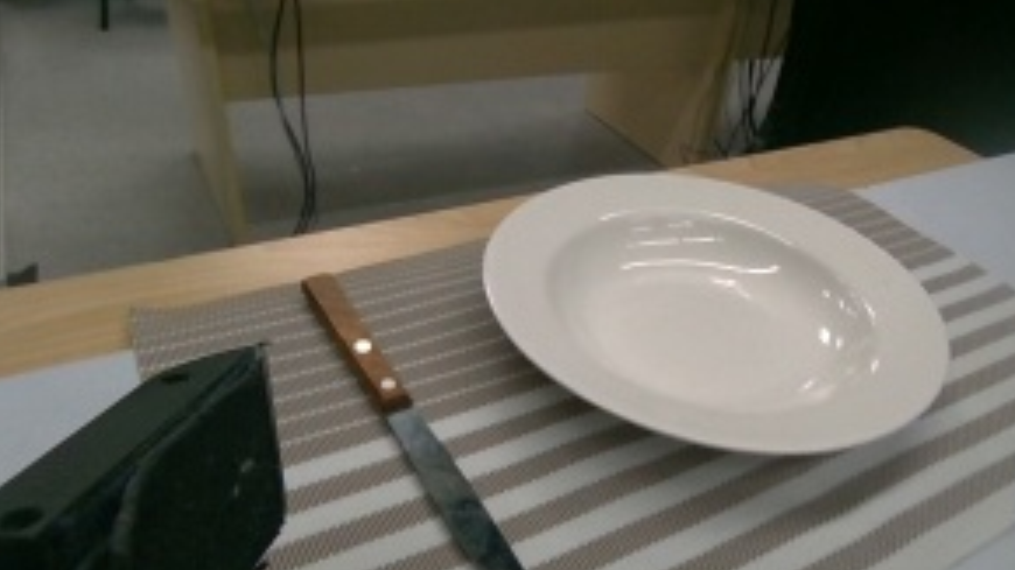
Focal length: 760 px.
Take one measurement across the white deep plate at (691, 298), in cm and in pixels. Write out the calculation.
Real span ≈ 20.3 cm
Opposite edges: (489, 256), (944, 370)
Span in the image = √((944 - 489)² + (370 - 256)²) = 469 px
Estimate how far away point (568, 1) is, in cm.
156.5
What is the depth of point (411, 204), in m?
1.794
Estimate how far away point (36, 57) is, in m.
2.269
